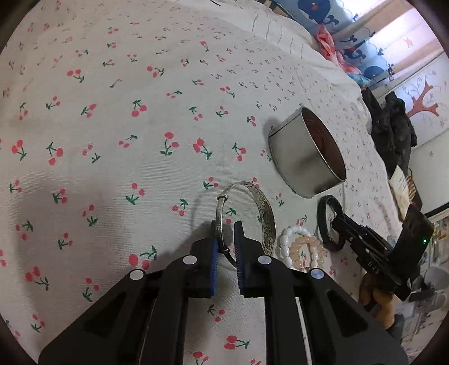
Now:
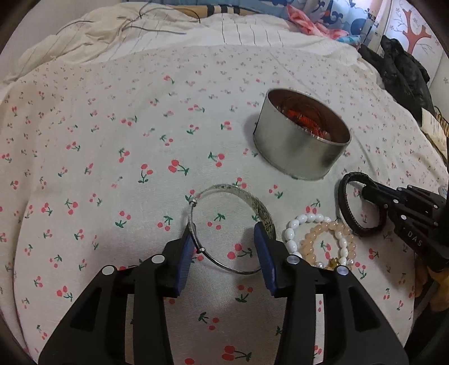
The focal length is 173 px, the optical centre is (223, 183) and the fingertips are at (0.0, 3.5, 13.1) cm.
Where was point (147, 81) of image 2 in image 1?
[179, 37]
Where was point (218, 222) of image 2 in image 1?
[229, 216]
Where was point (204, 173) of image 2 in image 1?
[225, 163]
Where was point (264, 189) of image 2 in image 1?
[272, 195]
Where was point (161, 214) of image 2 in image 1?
[177, 196]
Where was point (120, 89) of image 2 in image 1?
[148, 32]
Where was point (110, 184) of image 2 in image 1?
[116, 140]
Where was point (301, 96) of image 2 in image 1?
[317, 120]
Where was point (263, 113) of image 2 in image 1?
[289, 124]
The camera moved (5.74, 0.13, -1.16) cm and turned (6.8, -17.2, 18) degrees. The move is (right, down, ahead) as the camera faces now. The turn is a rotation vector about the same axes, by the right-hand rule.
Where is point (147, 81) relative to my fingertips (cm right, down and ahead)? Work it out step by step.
In image 1: (179, 37)
Lens distortion: too large to triangulate
Estimated depth ≈ 20.9 cm
Right of the camera ≈ -11.3 cm
Down from the camera ≈ -15.2 cm
From the fingertips = (right, down, depth) - fingertips = (-11.3, -15.2, 20.9) - (0.0, 3.5, 13.1) = (-11.3, -18.7, 7.8) cm
Is that point where the fingertips would close? no
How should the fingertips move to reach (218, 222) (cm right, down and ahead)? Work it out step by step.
In image 1: (229, 216)
Lens distortion: small
Corrected for the turn = (229, 216) rotated by (-6.8, 17.2, -18) degrees = (298, 228)
Shift in x = 298 - 218 = 80 px
Pixels from centre = 298 - 223 = 75 px
Depth = (focal length × move right - pixels from centre × move ahead) / shift = (173 × 5.74 - 75 × (-1.16)) / 80 = (993.02 - (-87)) / 80 = 1080.02 / 80 = 13.5 cm
Right of the camera = (x - centre x) × depth / focal length = (218 - 223) × 13.5 / 173 = -0.4 cm
Down from the camera = (y - centre y) × depth / focal length = (222 - 183) × 13.5 / 173 = 3.0 cm
From the fingertips = (right, down, depth) - fingertips = (-0.4, 3.0, 13.5) - (0.0, 3.5, 13.1) = (-0.4, -0.5, 0.4) cm
Is that point where the fingertips would close? maybe
